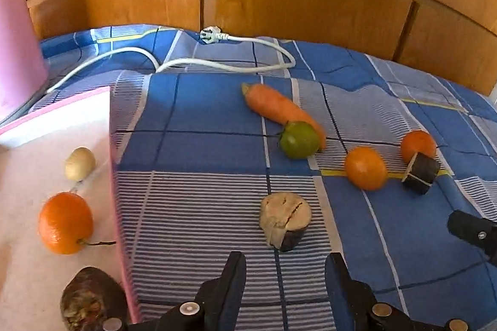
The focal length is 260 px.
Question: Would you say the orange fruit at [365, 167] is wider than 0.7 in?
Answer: Yes

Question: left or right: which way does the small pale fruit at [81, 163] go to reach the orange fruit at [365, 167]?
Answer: right

